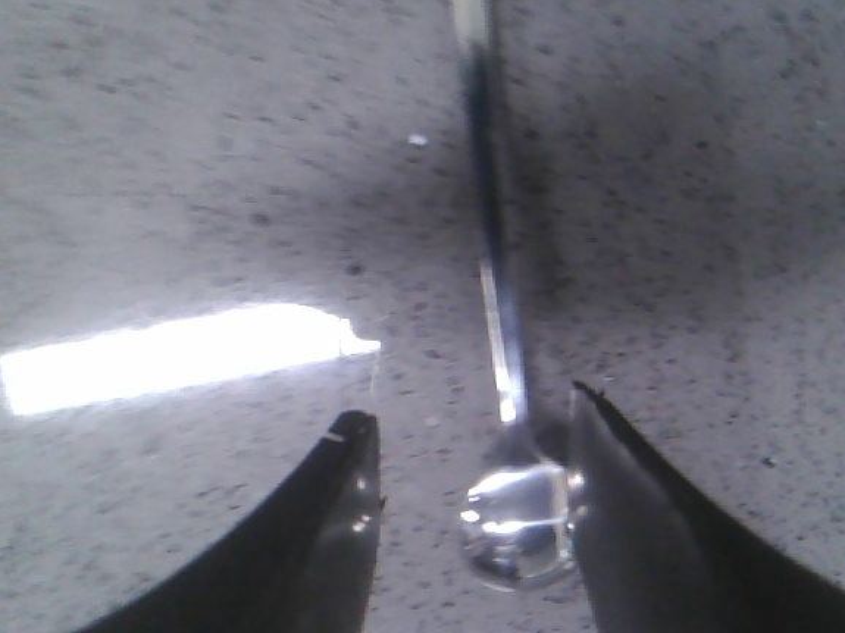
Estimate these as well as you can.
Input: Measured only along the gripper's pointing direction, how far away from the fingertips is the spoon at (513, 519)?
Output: Approx. 0.06 m.
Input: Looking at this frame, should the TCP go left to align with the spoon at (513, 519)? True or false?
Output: false
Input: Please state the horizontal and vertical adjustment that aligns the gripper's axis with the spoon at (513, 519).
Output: Right 0.01 m, then down 0.07 m.
